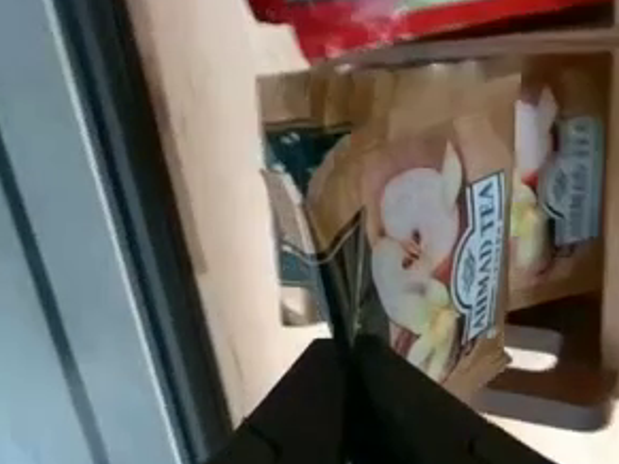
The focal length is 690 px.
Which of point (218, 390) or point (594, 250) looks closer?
point (594, 250)

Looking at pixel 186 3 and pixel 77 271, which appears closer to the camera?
pixel 186 3

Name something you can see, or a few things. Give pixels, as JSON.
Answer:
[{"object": "pale cream sachet", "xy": [443, 256]}]

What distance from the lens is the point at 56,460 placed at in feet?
6.471

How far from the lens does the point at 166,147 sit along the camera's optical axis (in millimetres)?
255

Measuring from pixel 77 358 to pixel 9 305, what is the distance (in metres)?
0.247

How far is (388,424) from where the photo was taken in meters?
0.077

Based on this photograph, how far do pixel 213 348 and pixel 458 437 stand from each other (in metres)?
0.215

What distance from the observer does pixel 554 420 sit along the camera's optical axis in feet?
0.473

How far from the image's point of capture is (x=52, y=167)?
154.2 centimetres

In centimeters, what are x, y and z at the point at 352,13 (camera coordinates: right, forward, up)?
(0.8, 12.5, 3.9)

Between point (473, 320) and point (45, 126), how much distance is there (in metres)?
1.531

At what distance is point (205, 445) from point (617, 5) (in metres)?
0.226

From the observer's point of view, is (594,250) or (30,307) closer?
(594,250)

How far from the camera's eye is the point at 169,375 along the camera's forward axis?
0.279m

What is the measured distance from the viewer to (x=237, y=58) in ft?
0.737

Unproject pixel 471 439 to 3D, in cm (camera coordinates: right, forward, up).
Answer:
(1.7, 7.1, -2.1)

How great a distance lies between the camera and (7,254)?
5.668ft
